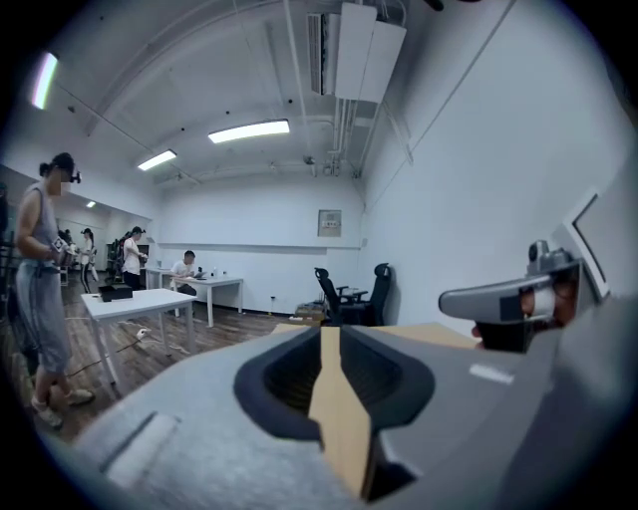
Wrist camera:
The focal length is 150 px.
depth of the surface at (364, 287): 2.53 m
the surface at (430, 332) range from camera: 0.66 m
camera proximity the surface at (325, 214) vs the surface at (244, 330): the surface at (244, 330)
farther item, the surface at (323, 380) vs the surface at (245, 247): the surface at (245, 247)
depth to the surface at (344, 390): 0.33 m
